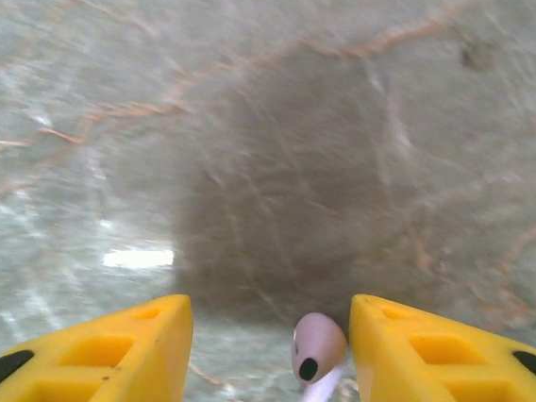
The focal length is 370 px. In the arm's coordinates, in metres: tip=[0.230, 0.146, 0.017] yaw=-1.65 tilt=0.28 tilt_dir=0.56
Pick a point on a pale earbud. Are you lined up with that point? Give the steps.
Pale earbud: at (318, 344)
Where the gripper would land: (274, 301)
Error right in the image ~ 0.013 m
Error up in the image ~ -0.006 m
Image right, in the arm's axes = (cos(yaw), sin(yaw)) = (cos(-1.65), sin(-1.65)) = (-0.079, -0.997)
Image up, in the arm's axes = (-sin(yaw), cos(yaw)) = (0.997, -0.079)
Move = error right * image right + error up * image up = 0.013 * (-0.079, -0.997) + (-0.006) * (0.997, -0.079) = (-0.007, -0.012) m
Goal = tip + move = (0.230, 0.146) + (-0.007, -0.012) = (0.223, 0.134) m
Length of the move = sqrt((-0.007)**2 + (-0.012)**2) = 0.014 m
Lined up (within 0.02 m)? 0.014 < 0.02, so yes
